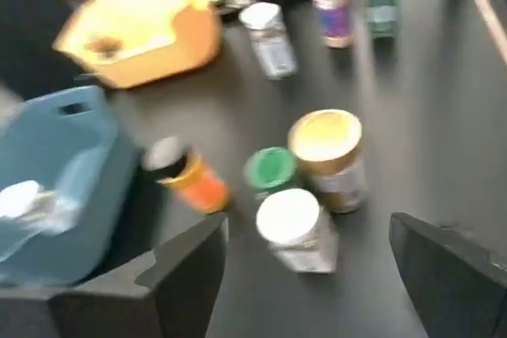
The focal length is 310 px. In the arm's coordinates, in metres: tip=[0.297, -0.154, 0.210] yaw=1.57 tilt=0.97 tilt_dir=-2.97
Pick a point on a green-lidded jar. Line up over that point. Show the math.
Green-lidded jar: at (270, 168)
Spot straight below the gripper: (352, 320)
Offset right in the picture ≈ -0.051 m
Offset up in the picture ≈ 0.113 m
Picture right, in the arm's axes = (cos(yaw), sin(yaw)) = (cos(1.57), sin(1.57)) = (0.001, 1.000)
Picture up, in the arm's axes = (-sin(yaw), cos(yaw)) = (-1.000, 0.001)
Move = offset right × picture right + offset up × picture up = -0.051 × (0.001, 1.000) + 0.113 × (-1.000, 0.001) = (-0.113, -0.051) m
Goal = tip + move = (0.297, -0.154) + (-0.113, -0.051) = (0.184, -0.205) m
Distance to move = √((-0.113)² + (-0.051)²) = 0.124 m
Lined up before moving (within 0.02 m)? 0.124 ≥ 0.02, so no
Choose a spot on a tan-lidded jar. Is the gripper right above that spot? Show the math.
Tan-lidded jar: at (324, 136)
Spot straight below the gripper: (352, 320)
Offset right in the picture ≈ 0.000 m
Offset up in the picture ≈ 0.136 m
Picture right, in the arm's axes = (cos(yaw), sin(yaw)) = (cos(1.57), sin(1.57)) = (0.001, 1.000)
Picture up, in the arm's axes = (-sin(yaw), cos(yaw)) = (-1.000, 0.001)
Move = offset right × picture right + offset up × picture up = 0.000 × (0.001, 1.000) + 0.136 × (-1.000, 0.001) = (-0.136, 0.000) m
Goal = tip + move = (0.297, -0.154) + (-0.136, 0.000) = (0.161, -0.154) m
Distance to move = √((-0.136)² + 0.000²) = 0.136 m
Lined up (within 0.02 m)? 0.136 ≥ 0.02, so no
